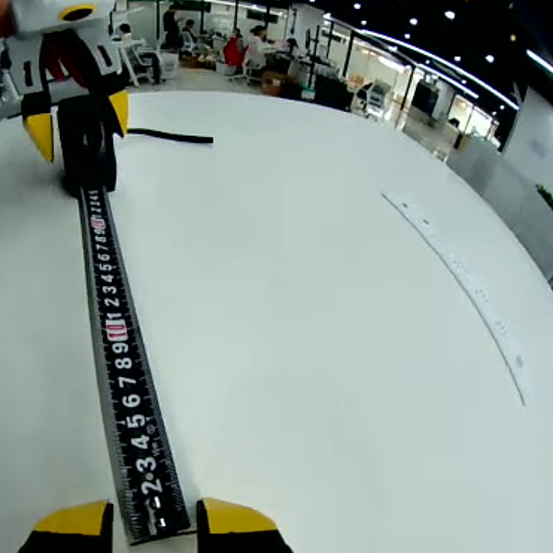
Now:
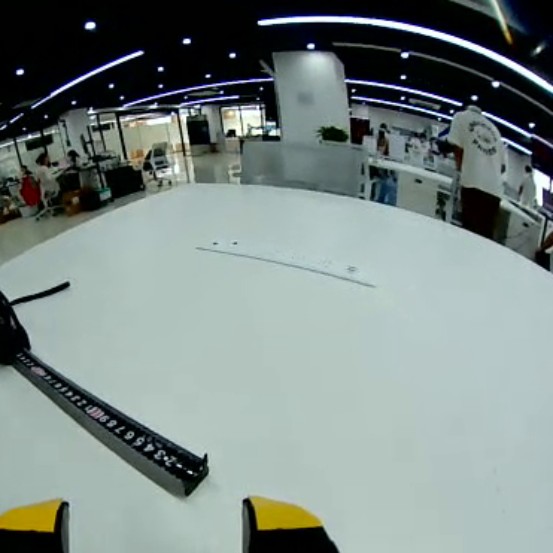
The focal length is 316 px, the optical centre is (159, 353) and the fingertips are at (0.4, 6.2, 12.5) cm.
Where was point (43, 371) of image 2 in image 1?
[103, 228]
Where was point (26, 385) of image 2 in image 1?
[76, 231]
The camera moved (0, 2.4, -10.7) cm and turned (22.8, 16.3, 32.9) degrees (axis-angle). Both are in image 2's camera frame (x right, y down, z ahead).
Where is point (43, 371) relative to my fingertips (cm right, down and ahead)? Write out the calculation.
Match in image 1: (103, 228)
Lens distortion: small
Without the rotation = (103, 228) rotated by (-22.8, -16.3, -32.9) degrees = (-17, 427)
Disparity in x = -17 − 43 = -60 px
Pixels from centre = -17 − 159 = -176 px
Depth = (focal length × move right − pixels from centre × move ahead) ÷ disparity = (316 × 0 − (-176) × (-10.7)) ÷ (-60) = (0 − 1883.2) ÷ (-60) = -1883.2 ÷ (-60) = 31.4 cm
Right of the camera ≈ -12.0 cm
Down from the camera ≈ 1.9 cm
Offset = (right, down, depth) − fingertips = (-12.0, 1.9, 31.4) − (0.4, 6.2, 12.5) = (-12.4, -4.3, 18.9) cm
If I closed now, would that point be between the fingertips? no
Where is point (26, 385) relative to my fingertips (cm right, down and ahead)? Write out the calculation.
Match in image 1: (76, 231)
Lens distortion: large, but it mostly cancels out here
Without the rotation = (76, 231) rotated by (-22.8, -16.3, -32.9) degrees = (-46, 446)
Disparity in x = -46 − 26 = -72 px
Pixels from centre = -46 − 159 = -205 px
Depth = (focal length × move right − pixels from centre × move ahead) ÷ disparity = (316 × 0 − (-205) × (-10.7)) ÷ (-72) = (0 − 2193.5) ÷ (-72) = -2193.5 ÷ (-72) = 30.5 cm
Right of the camera ≈ -13.8 cm
Down from the camera ≈ 3.2 cm
Offset = (right, down, depth) − fingertips = (-13.8, 3.2, 30.5) − (0.4, 6.2, 12.5) = (-14.2, -3.0, 18.0) cm
If I closed now, would that point be between the fingertips? no
